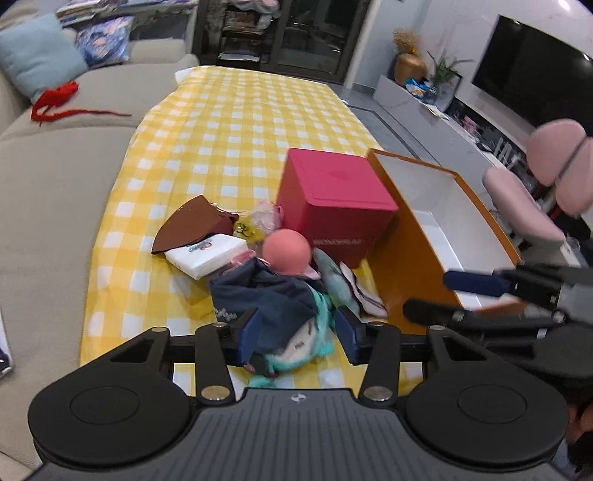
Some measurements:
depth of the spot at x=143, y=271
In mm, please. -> 298 mm.
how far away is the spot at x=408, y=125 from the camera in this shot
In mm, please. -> 2049 mm.
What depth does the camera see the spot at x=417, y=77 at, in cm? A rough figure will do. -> 202 cm.
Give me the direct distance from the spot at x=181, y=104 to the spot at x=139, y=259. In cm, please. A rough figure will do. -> 52 cm.
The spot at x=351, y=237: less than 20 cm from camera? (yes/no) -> No.
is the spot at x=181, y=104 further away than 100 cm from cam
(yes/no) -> No.
